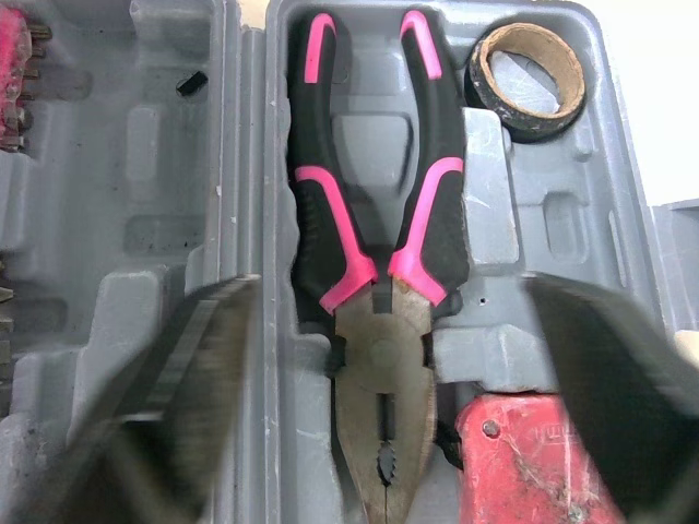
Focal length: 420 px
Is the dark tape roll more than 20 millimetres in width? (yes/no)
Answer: Yes.
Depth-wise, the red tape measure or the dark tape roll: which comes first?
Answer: red tape measure
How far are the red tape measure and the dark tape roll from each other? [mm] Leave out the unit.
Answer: 106
